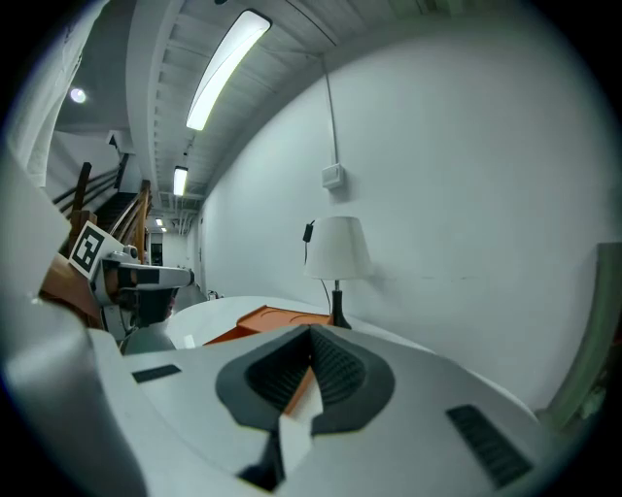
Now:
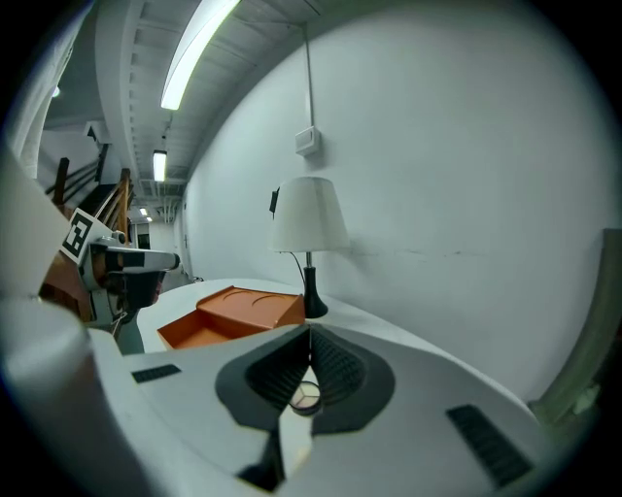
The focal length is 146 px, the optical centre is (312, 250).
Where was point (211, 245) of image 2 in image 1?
[229, 261]
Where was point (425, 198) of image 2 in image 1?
[436, 231]
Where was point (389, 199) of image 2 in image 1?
[406, 232]
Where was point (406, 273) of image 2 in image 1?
[421, 296]
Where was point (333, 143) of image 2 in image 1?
[357, 179]
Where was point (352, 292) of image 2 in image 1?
[372, 313]
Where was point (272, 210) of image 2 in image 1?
[306, 240]
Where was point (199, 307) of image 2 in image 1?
[240, 324]
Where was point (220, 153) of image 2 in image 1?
[241, 175]
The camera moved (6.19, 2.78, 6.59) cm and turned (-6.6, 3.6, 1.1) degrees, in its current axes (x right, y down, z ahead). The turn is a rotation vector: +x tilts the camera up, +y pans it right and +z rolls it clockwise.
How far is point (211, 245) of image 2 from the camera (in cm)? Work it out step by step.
Match in image 1: (229, 261)
Lens distortion: too large to triangulate
Estimated depth ≈ 137.2 cm
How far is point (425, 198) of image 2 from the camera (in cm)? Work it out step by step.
Match in image 1: (436, 231)
Lens distortion: too large to triangulate
Estimated depth ≈ 31.3 cm
